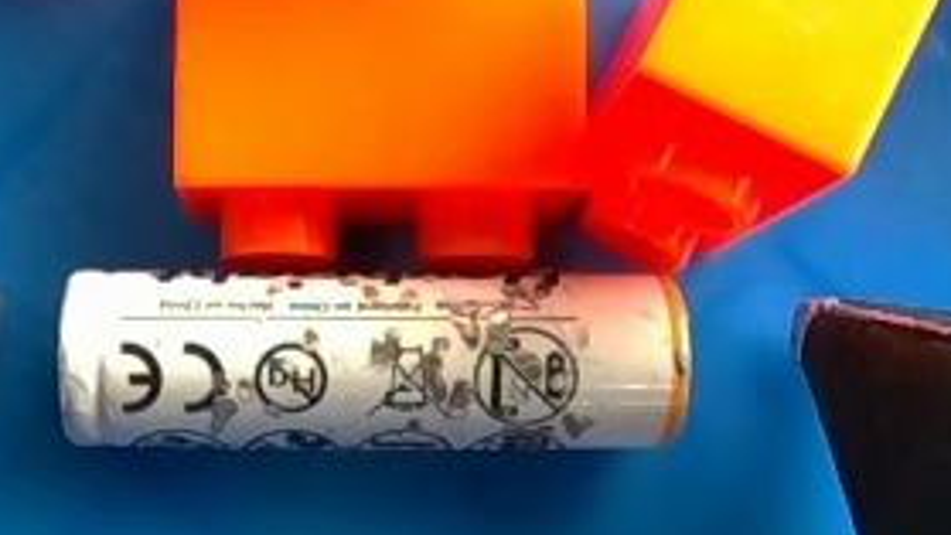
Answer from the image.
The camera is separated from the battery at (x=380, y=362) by 10.0 cm.
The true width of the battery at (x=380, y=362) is 1.3 cm.
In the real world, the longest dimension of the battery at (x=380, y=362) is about 4.7 cm.
